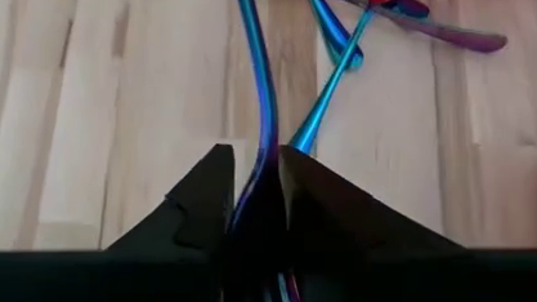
Operator: can u tell if the loose silverware at (363, 1) is left or right of gripper
Answer in a sentence.
Robot: Relative to my fingers, the loose silverware at (363, 1) is on my right.
Operator: How far ahead, along the approach direction, is the loose silverware at (363, 1) from the gripper fingers? Answer in a sentence.
Robot: The approach depth from the fingertips to the loose silverware at (363, 1) is about 18 centimetres.
